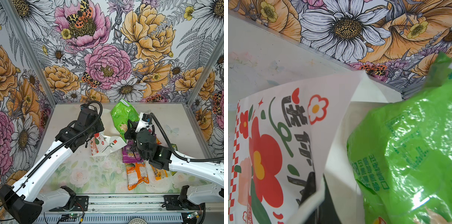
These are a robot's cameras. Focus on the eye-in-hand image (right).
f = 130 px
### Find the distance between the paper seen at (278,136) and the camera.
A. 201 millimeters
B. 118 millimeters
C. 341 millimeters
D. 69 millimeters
B. 118 millimeters

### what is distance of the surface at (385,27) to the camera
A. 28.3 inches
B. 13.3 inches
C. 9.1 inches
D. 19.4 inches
D. 19.4 inches

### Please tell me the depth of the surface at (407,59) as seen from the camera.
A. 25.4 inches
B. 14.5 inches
A. 25.4 inches

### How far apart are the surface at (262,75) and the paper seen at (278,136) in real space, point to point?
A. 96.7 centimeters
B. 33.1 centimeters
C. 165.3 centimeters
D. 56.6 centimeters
B. 33.1 centimeters

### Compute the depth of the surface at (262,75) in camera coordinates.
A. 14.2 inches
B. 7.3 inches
A. 14.2 inches

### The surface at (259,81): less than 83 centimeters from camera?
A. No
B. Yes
B. Yes

